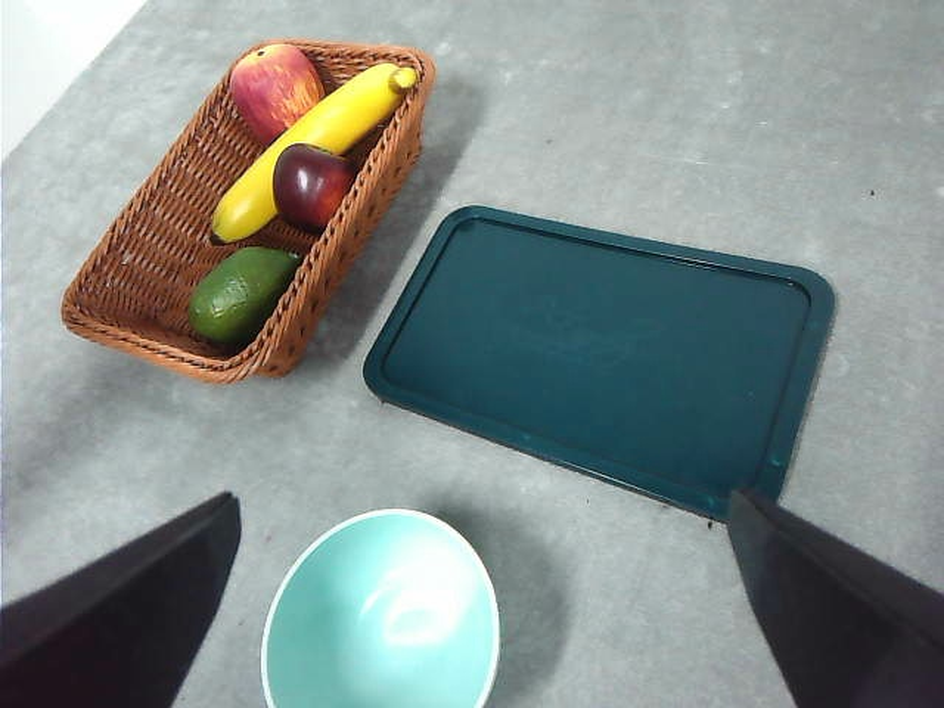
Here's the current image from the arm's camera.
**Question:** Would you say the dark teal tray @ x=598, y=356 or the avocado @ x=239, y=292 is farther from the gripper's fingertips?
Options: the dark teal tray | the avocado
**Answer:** the avocado

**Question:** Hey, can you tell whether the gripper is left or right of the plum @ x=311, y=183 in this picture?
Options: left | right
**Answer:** right

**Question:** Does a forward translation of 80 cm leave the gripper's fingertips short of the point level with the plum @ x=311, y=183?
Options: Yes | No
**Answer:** No

